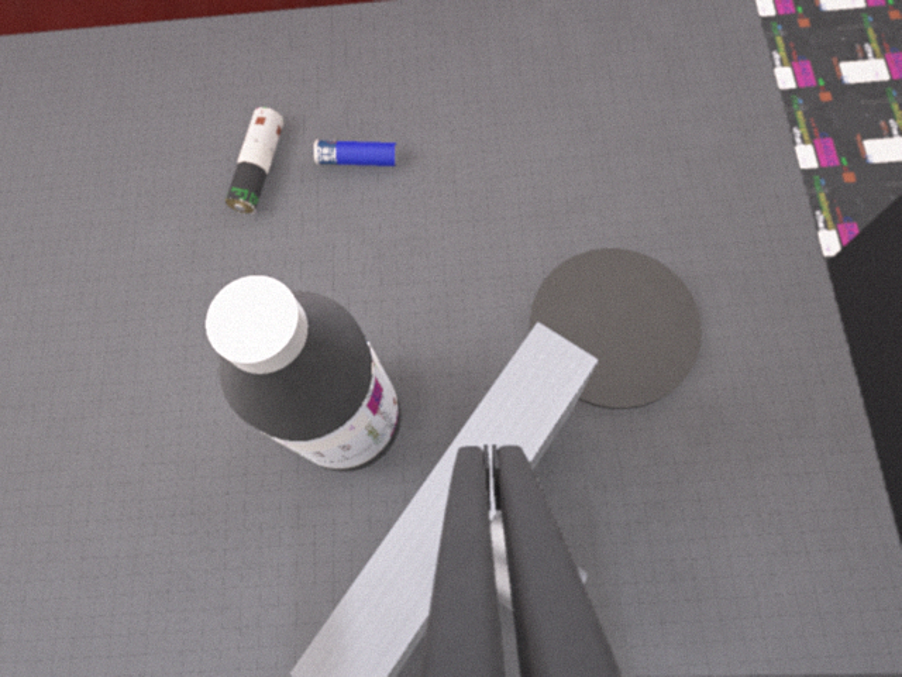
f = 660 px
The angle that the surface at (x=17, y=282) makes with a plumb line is 90°.
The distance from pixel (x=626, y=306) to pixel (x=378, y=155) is 172 millimeters.
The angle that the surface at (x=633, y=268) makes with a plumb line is 90°.
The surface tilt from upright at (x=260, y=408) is 28°.
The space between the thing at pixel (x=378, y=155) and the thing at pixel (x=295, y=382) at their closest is 127 millimeters.
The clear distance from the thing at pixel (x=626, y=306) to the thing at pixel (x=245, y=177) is 176 millimeters.
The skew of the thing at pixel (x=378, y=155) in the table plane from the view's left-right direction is 4°.
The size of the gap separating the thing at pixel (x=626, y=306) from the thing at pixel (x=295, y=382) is 80 millimeters.
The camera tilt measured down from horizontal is 71°.
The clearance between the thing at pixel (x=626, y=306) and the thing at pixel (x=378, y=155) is 117 millimeters.
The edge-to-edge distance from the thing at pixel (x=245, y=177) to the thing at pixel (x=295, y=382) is 111 millimeters.
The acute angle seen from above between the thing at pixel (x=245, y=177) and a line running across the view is 79°.
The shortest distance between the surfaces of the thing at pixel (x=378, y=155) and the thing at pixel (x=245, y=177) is 25 millimeters.
